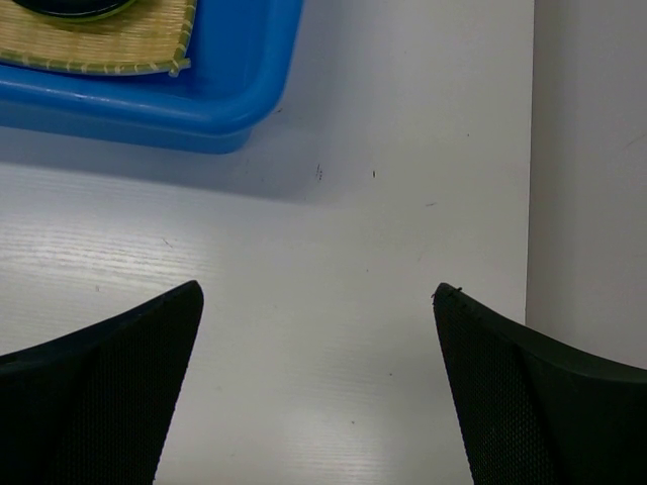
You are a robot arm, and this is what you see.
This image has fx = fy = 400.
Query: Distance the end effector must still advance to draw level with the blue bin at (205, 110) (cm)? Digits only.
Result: 13.5
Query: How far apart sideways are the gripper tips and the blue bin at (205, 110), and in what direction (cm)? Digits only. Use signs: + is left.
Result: 7.3
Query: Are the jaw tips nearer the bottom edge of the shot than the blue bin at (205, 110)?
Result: yes
